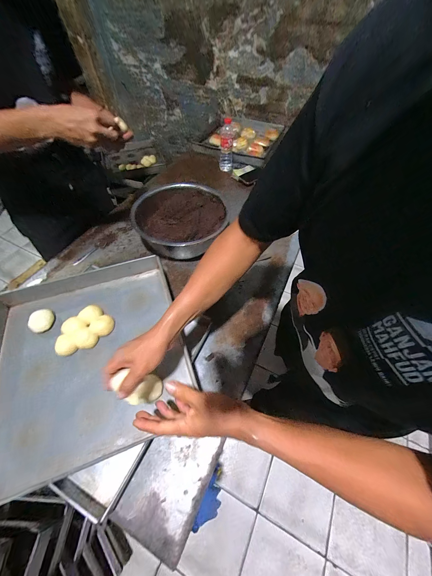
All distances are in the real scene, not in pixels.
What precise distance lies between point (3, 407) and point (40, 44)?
3.196ft

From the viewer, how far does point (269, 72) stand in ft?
3.935

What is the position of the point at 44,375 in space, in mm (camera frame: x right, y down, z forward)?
(-411, 211, 513)

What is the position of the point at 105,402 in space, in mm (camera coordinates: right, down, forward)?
(-256, 266, 494)

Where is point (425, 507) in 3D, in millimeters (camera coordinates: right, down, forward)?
(219, 228, 222)

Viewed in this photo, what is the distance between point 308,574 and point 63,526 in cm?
95.4

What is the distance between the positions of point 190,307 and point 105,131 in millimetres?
502

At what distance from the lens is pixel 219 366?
586mm

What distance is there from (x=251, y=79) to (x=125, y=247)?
1.296 metres

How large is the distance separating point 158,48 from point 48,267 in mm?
1861

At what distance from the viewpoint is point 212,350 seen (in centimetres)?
60.7

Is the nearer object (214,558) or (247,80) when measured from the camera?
(214,558)

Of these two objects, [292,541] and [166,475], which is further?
[292,541]

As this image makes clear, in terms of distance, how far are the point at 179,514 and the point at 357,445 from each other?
38.8 cm

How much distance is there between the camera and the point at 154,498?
1.436 ft

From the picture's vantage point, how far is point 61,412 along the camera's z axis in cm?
48.0

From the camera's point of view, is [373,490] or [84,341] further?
[84,341]

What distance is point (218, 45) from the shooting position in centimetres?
117.7

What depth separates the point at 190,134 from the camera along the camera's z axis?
1.866 meters

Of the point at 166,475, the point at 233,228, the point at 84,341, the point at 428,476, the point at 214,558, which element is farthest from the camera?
the point at 214,558

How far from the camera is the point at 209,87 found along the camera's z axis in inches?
60.25

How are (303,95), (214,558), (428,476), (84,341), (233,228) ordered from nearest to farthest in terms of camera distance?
1. (428,476)
2. (233,228)
3. (84,341)
4. (214,558)
5. (303,95)

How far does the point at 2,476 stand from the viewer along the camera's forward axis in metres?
0.406
